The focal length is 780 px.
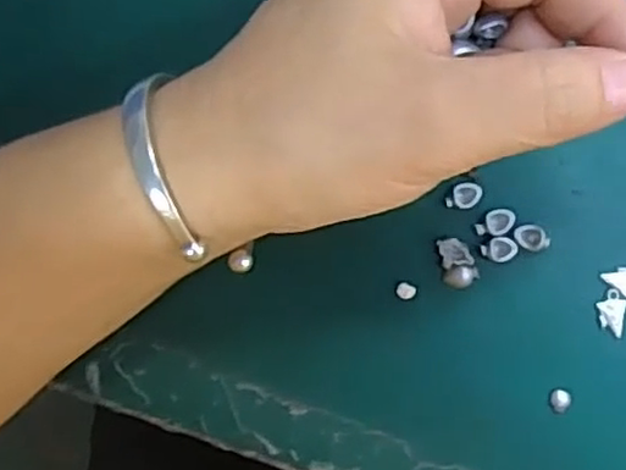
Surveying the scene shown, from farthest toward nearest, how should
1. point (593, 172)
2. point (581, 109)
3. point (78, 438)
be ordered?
point (78, 438) > point (593, 172) > point (581, 109)

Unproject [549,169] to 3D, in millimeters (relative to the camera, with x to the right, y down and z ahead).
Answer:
(74, -20, 237)

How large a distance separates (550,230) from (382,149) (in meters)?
0.102

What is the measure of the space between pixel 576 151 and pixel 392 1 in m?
0.104

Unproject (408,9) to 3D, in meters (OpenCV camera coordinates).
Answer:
(0.020, -0.047, 0.160)

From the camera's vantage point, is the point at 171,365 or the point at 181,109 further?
the point at 171,365

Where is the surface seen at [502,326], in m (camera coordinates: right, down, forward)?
(0.059, 0.028, 0.242)

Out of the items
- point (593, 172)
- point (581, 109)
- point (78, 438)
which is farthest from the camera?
point (78, 438)

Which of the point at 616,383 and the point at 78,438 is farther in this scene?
the point at 78,438

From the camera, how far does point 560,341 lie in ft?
0.785

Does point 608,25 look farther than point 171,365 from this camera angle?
No

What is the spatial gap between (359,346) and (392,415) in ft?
0.079

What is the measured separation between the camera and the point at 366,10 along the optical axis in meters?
0.159

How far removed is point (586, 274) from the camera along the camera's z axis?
23.7cm

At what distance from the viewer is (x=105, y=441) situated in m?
0.446

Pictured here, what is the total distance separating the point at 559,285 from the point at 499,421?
0.153 feet

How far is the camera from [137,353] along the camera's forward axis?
0.260 meters

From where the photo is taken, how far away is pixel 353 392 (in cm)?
25.0

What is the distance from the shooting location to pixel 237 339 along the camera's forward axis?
0.838ft

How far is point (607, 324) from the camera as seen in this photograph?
237 mm

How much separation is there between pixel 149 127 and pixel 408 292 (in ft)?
0.337

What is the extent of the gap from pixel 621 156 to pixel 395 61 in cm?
11.3

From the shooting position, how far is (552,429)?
9.49 inches
